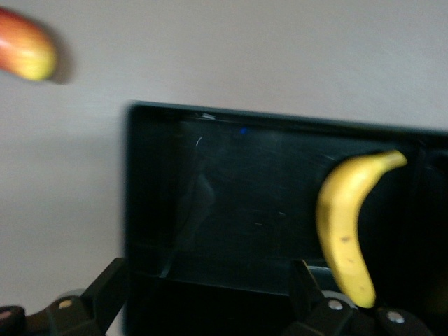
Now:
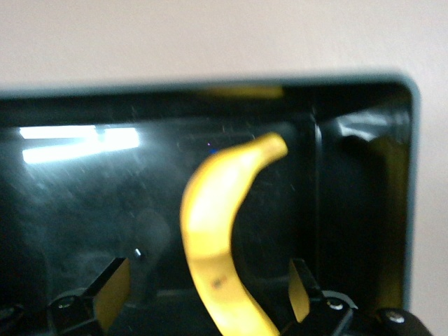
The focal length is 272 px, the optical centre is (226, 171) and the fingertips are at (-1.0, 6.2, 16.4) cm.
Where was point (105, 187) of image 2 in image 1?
[270, 167]
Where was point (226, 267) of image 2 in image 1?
[351, 231]
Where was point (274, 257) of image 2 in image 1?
[373, 232]
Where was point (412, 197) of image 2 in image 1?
out of view
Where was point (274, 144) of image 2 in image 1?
[397, 158]
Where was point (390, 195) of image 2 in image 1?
out of view
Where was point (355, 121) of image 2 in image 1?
out of view
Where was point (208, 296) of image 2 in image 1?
[336, 246]
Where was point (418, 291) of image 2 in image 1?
out of view
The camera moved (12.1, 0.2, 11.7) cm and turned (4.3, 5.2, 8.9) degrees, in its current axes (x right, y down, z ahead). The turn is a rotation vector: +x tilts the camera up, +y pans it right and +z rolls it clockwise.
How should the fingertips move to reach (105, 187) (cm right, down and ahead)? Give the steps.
Same point in image 1: (270, 167)
Lens distortion: small
With the camera's turn undone = (270, 167) rotated by (-4.3, -5.2, -8.9) degrees = (246, 183)
Disparity in x = 246 - 105 = 141 px
Pixels from centre = 246 - 226 = 20 px
Depth = (focal length · move right - pixels from centre · move ahead) / disparity = (272 · 12.1 - 20 · 11.7) / 141 = (3291.2 - 234) / 141 = 3057.2 / 141 = 21.7 cm
Right of the camera = (x - centre x) · depth / focal length = (105 - 226) · 21.7 / 272 = -9.7 cm
Down from the camera = (y - centre y) · depth / focal length = (187 - 171) · 21.7 / 272 = 1.3 cm
From the fingertips = (right, down, depth) - fingertips = (-9.7, 1.3, 21.7) - (-1.0, 6.2, 16.4) = (-8.7, -4.9, 5.3) cm
Is that point where the fingertips would close? no
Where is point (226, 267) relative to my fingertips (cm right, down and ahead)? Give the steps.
Same point in image 1: (351, 231)
Lens distortion: small
With the camera's turn undone = (351, 231) rotated by (-4.3, -5.2, -8.9) degrees = (333, 232)
Disparity in x = 333 - 226 = 107 px
Pixels from centre = 333 - 226 = 107 px
Depth = (focal length · move right - pixels from centre · move ahead) / disparity = (272 · 12.1 - 107 · 11.7) / 107 = (3291.2 - 1251.9) / 107 = 2039.3 / 107 = 19.1 cm
Right of the camera = (x - centre x) · depth / focal length = (226 - 226) · 19.1 / 272 = 0.0 cm
Down from the camera = (y - centre y) · depth / focal length = (267 - 171) · 19.1 / 272 = 6.7 cm
From the fingertips = (right, down, depth) - fingertips = (0.0, 6.7, 19.1) - (-1.0, 6.2, 16.4) = (1.0, 0.5, 2.7) cm
Is that point where the fingertips would close? no
